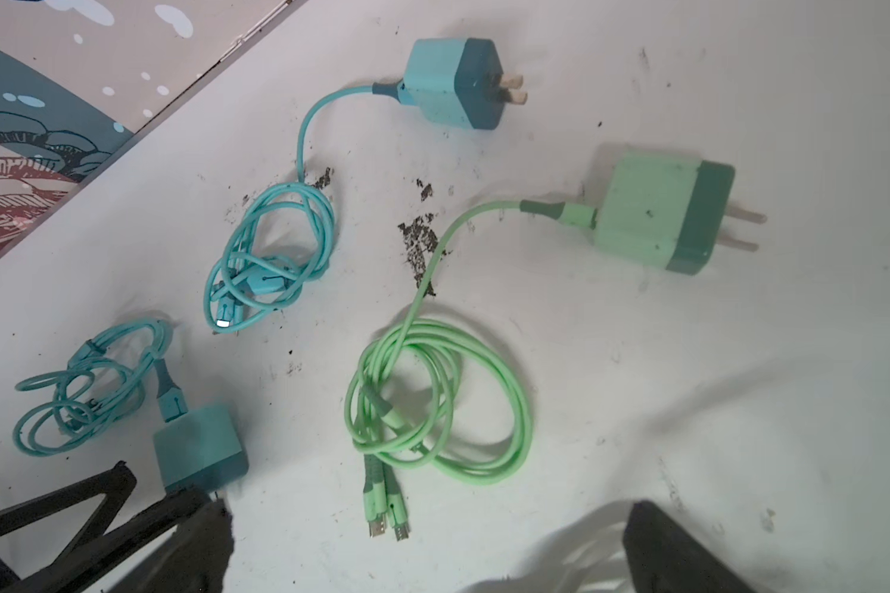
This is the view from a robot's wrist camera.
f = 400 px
Prompt: to reach the mint green plug the gripper should move how much each direction in its frame
Tell me briefly.
Response: That's 9.6 cm to the right, 3.9 cm up and 9.9 cm forward.

